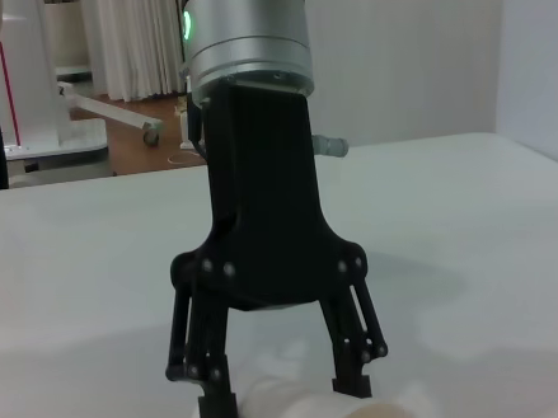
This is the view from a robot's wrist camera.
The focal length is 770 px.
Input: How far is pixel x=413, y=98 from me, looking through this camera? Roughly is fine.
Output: around 132 centimetres
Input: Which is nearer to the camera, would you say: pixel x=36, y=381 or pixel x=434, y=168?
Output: pixel x=36, y=381
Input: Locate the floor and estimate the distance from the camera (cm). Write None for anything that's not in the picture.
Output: x=136, y=149, 280 centimetres
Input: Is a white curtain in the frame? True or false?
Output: true
